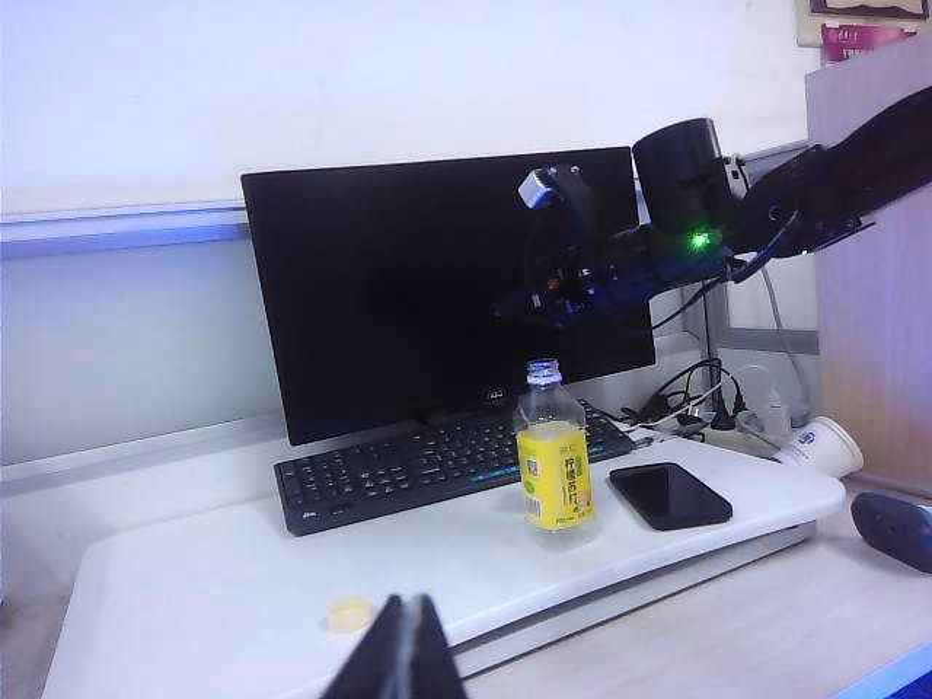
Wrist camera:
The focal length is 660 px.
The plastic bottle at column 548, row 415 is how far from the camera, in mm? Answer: 606 millimetres.
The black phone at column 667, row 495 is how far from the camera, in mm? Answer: 690 millimetres.
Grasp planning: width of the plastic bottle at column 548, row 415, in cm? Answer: 6.3 centimetres.
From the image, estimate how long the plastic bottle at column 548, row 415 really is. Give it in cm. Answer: 18.1 centimetres.
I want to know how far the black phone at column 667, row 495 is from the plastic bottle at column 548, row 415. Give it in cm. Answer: 18.2 centimetres.
